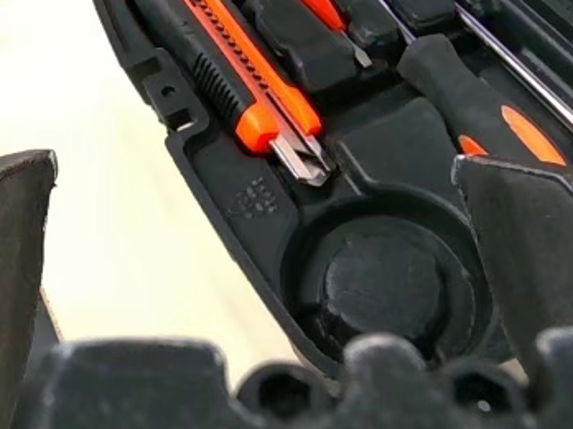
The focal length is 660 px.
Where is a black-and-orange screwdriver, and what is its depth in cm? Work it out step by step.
Location: (190, 15)
Endpoints: (193, 78), (248, 33)
Span in the image = √((248 - 193)² + (78 - 33)²) = 71 px
Actual span ≈ 2.6 cm
Distance = focal length · actual span / span in the image = 660 · 2.6 / 71 = 24.2 cm
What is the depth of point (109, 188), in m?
0.23
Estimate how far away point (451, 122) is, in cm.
21.3
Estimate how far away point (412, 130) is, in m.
0.21
